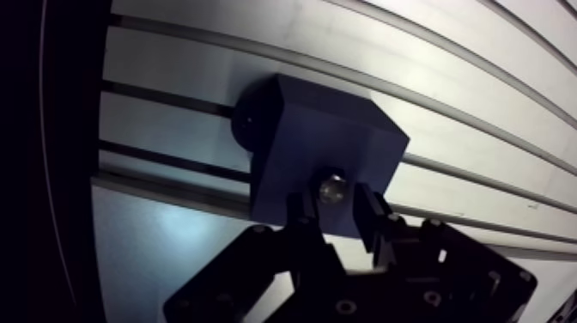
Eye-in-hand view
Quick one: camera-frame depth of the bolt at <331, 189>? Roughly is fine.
Close to 17 cm.
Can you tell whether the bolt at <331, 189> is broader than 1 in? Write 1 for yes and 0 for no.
0
